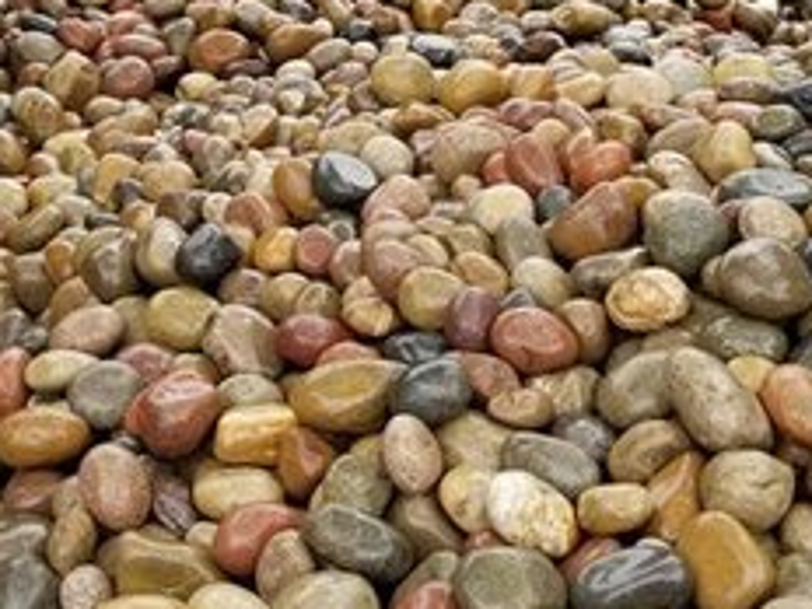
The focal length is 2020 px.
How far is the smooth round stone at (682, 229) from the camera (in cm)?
287.9
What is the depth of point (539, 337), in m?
2.74
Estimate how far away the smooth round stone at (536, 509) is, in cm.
246.7
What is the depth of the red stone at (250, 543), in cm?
254.1
